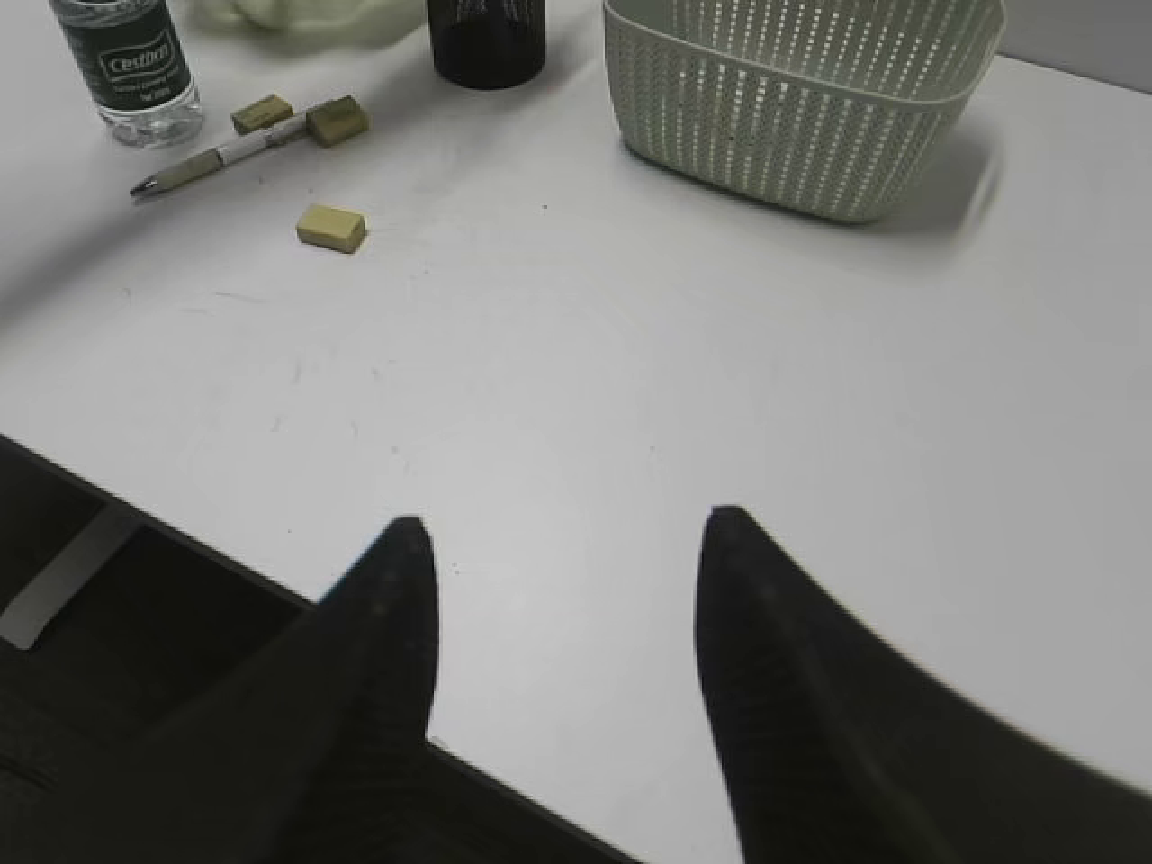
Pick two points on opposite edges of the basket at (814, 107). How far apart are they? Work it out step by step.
True size ≈ 18.8 cm
Edges: (616, 111), (960, 111)
Apparent size = 960 − 616 = 344 px
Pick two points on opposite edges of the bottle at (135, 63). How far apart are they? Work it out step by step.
True size ≈ 5.8 cm
Edges: (86, 81), (181, 47)
Apparent size = √((181 − 86)² + (81 − 47)²) = 101 px
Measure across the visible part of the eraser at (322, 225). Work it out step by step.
True size ≈ 3.8 cm
Edges: (298, 220), (365, 236)
Apparent size = √((365 − 298)² + (236 − 220)²) = 69 px
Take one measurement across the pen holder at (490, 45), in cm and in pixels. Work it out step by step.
True size ≈ 7.4 cm
Edges: (432, 45), (544, 45)
Apparent size = 544 − 432 = 112 px
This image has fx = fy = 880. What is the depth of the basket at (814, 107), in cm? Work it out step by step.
Distance = focal length × true size / apparent size = 880 × 18.8 / 344 = 48.1 cm
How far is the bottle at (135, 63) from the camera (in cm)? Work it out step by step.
Distance = focal length × true size / apparent size = 880 × 5.8 / 101 = 50.5 cm
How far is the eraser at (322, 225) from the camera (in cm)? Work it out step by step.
Distance = focal length × true size / apparent size = 880 × 3.8 / 69 = 48.5 cm
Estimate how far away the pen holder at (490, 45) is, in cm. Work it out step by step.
Distance = focal length × true size / apparent size = 880 × 7.4 / 112 = 58.1 cm
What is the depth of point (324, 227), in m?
0.493
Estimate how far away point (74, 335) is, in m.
0.458
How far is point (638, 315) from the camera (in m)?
0.467
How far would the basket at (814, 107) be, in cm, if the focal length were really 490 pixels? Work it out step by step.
Distance = focal length × true size / apparent size = 490 × 18.8 / 344 = 26.8 cm
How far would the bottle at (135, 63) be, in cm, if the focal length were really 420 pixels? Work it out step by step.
Distance = focal length × true size / apparent size = 420 × 5.8 / 101 = 24.1 cm
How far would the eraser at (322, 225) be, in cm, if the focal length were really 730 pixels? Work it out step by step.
Distance = focal length × true size / apparent size = 730 × 3.8 / 69 = 40.2 cm
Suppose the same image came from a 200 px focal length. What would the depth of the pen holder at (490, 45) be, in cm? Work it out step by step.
Distance = focal length × true size / apparent size = 200 × 7.4 / 112 = 13.2 cm
